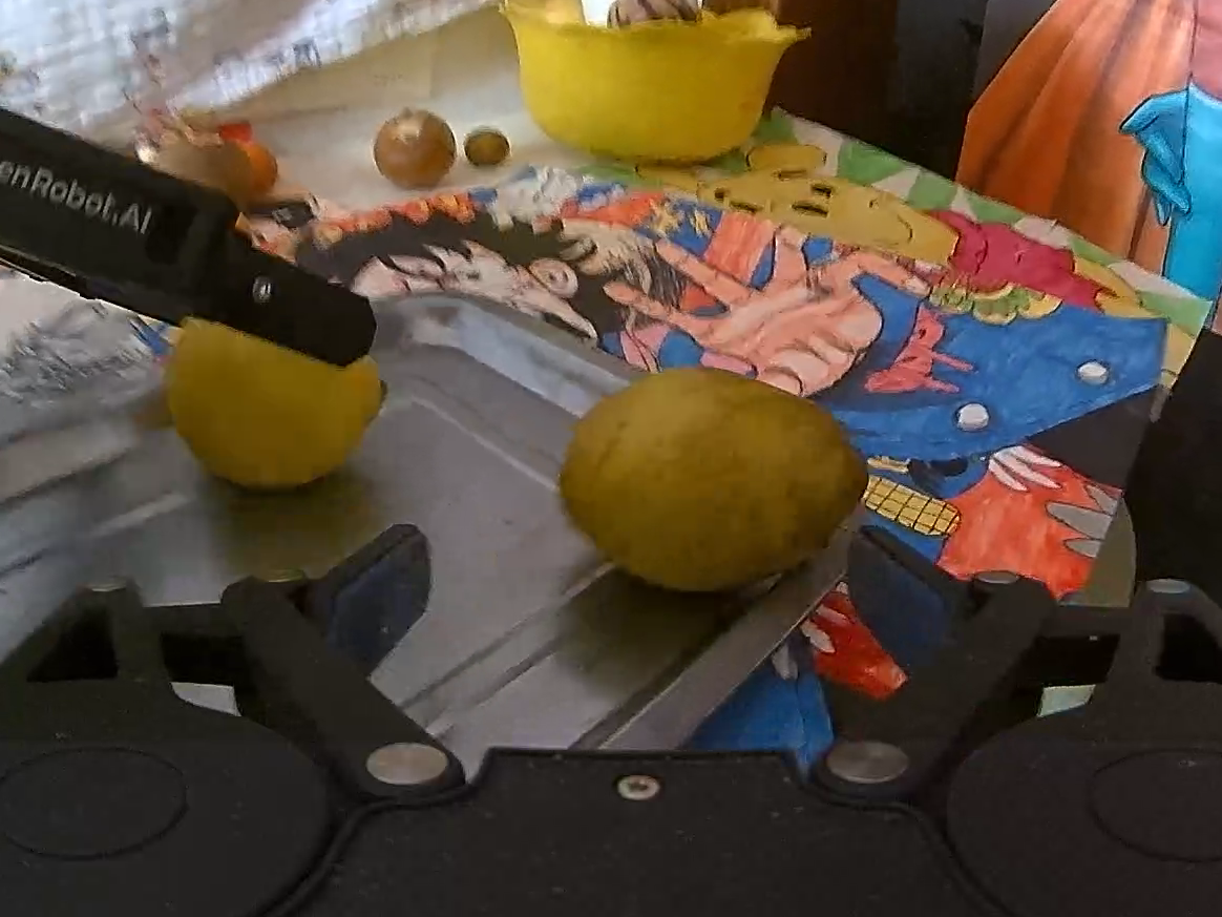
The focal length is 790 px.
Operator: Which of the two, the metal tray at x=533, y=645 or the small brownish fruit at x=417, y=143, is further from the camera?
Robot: the small brownish fruit
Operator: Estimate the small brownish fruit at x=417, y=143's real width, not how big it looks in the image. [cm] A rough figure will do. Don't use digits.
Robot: five centimetres
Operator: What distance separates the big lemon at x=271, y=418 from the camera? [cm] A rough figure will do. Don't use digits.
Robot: nineteen centimetres
